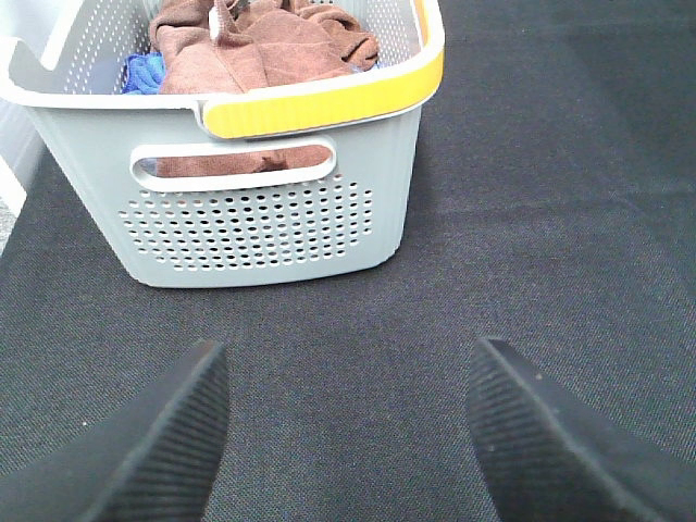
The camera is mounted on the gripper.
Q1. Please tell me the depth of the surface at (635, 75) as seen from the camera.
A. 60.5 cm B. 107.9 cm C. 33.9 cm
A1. A. 60.5 cm

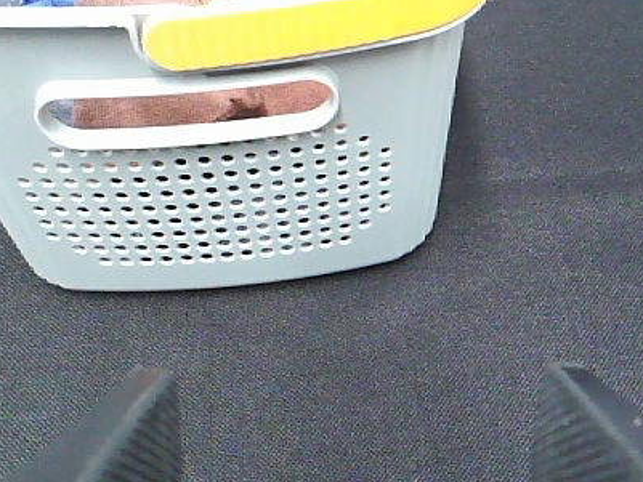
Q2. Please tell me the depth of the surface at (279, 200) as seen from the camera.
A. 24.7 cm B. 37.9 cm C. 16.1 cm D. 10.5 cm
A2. B. 37.9 cm

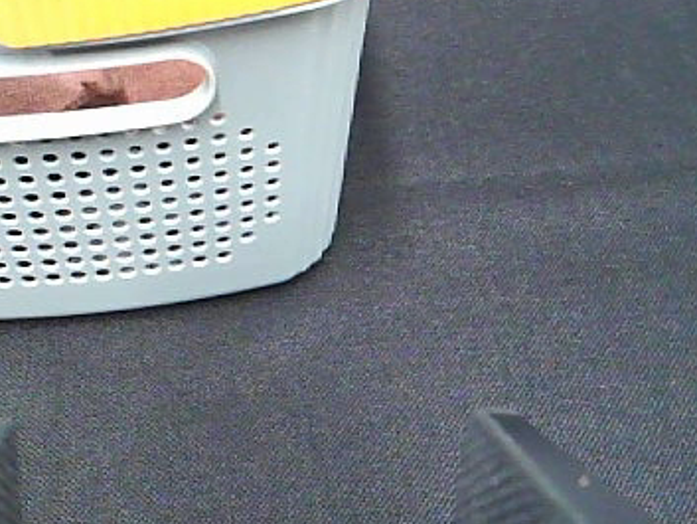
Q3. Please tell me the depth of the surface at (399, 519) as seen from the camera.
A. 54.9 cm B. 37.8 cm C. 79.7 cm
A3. B. 37.8 cm

